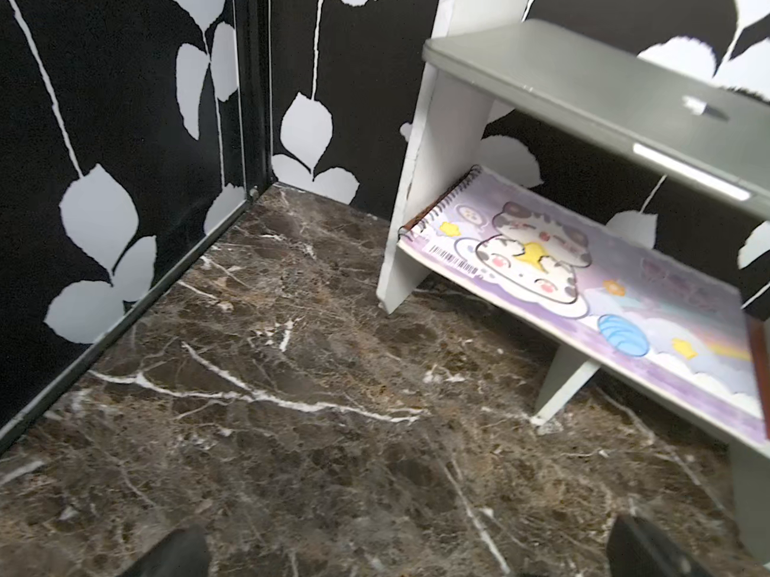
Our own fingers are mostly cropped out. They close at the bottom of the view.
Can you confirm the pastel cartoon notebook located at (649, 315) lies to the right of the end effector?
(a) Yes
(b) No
a
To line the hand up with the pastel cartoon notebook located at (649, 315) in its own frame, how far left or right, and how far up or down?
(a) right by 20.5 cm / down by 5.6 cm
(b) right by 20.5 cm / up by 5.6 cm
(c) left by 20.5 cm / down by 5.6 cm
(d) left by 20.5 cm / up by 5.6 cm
a
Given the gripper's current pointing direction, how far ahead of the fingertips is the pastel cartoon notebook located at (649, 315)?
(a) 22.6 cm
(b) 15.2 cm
a
